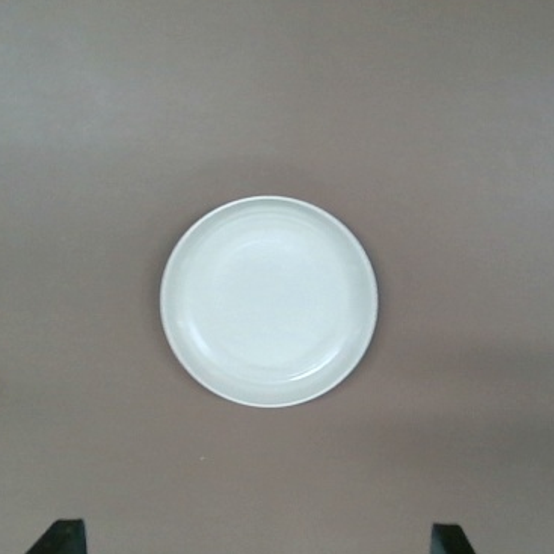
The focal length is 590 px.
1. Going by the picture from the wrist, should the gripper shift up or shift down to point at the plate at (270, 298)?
Up
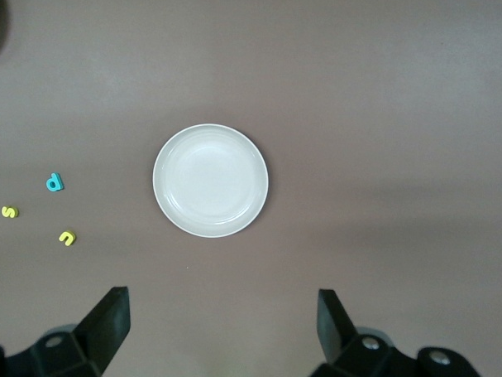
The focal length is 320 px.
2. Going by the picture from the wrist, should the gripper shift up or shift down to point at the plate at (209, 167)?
Up
